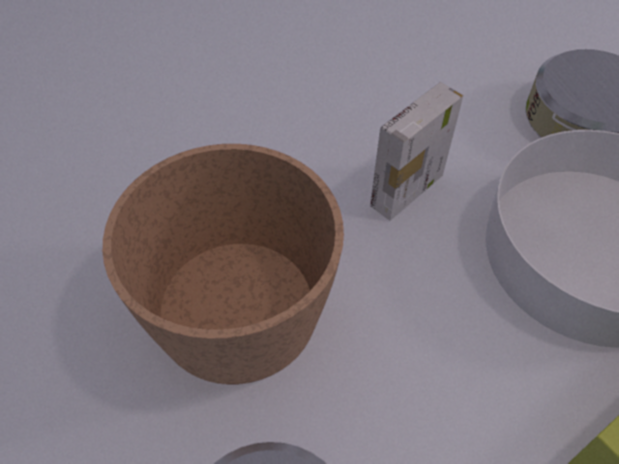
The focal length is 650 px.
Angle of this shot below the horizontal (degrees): 54°
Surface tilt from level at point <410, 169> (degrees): 90°
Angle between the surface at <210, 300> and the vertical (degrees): 90°
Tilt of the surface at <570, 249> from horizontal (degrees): 0°
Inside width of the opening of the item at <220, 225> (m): 0.110 m
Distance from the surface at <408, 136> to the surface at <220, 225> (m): 0.124 m
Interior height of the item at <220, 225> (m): 0.074 m
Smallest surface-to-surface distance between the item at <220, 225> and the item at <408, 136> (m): 0.055 m
